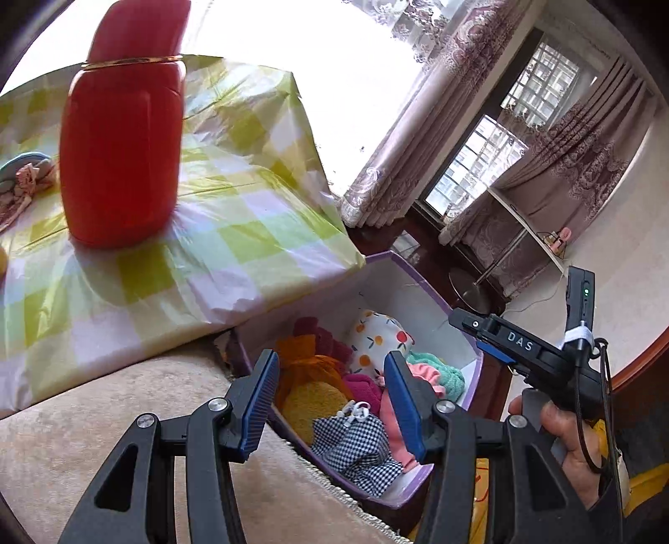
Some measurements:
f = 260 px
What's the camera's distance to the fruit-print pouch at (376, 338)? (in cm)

Close to 37.5 centimetres.

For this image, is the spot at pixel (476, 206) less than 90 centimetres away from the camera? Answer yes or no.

No

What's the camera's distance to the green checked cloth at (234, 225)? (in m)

Estimated at 0.265 metres.

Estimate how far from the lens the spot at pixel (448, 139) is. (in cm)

It's 112.3 centimetres away.

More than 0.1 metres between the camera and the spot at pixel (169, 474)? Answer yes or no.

No

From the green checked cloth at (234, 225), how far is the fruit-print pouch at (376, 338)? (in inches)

Roughly 9.9 inches.

